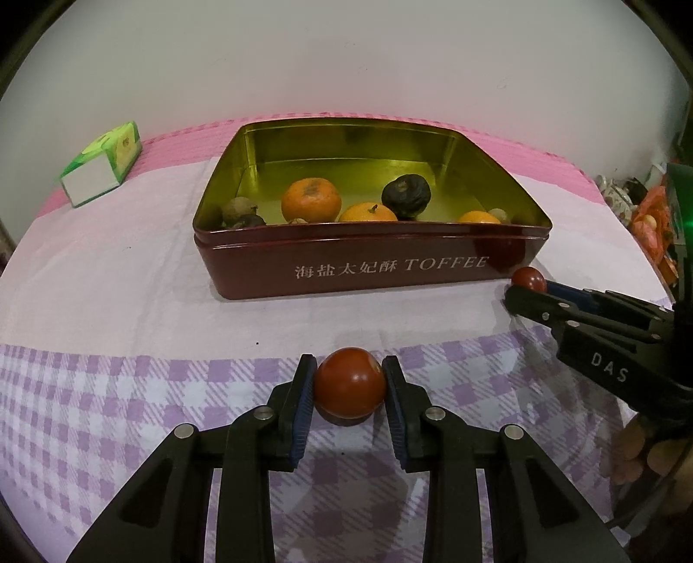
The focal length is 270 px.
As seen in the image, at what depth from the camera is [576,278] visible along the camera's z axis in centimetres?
19.0

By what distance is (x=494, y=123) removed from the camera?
1.267 ft

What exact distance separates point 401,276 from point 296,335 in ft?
0.23

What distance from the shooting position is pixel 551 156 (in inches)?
16.23

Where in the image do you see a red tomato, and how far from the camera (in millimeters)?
(350, 383), 96 millimeters

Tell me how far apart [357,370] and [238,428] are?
0.161 feet

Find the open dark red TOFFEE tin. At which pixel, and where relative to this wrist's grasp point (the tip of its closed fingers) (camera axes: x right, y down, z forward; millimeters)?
(390, 271), offset (24, -47, 18)

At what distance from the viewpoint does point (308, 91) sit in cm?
33.2

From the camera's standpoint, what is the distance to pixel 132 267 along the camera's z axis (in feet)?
0.51

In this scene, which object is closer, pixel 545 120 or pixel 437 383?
pixel 437 383

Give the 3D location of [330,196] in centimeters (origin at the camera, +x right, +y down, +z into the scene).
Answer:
(-1.1, -6.3, 16.7)

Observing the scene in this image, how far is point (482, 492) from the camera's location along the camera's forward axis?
0.09 meters

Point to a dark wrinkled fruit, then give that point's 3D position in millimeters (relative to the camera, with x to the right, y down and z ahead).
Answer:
(406, 194), at (44, -74, 188)

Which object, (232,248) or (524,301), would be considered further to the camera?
(524,301)

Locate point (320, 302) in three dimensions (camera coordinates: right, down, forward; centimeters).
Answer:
(-1.6, 0.6, 15.2)

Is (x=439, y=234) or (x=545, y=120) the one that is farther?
(x=545, y=120)

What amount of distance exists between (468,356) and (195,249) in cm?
19.4

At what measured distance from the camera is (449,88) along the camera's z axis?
0.34 m

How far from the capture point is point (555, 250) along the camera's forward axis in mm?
209

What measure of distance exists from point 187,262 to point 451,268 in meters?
0.18
